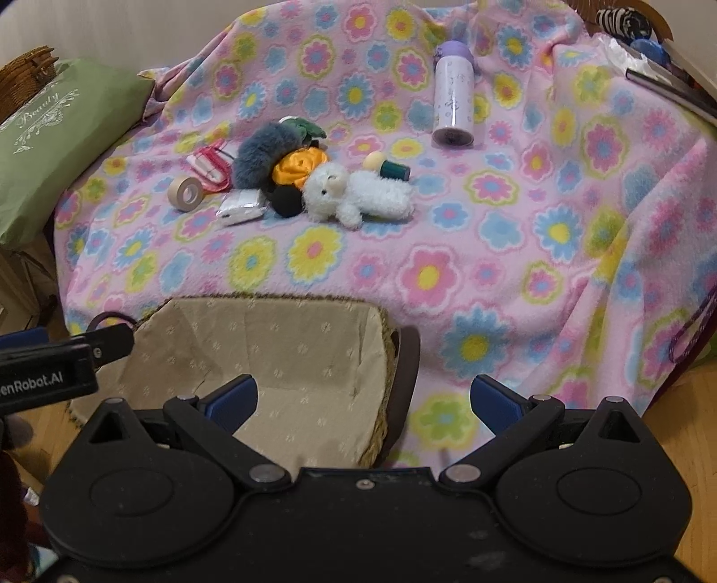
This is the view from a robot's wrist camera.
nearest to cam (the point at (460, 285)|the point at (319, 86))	the point at (460, 285)
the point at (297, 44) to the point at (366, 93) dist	16 centimeters
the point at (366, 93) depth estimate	48 centimeters
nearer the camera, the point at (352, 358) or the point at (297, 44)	the point at (352, 358)
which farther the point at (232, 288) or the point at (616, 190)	the point at (232, 288)
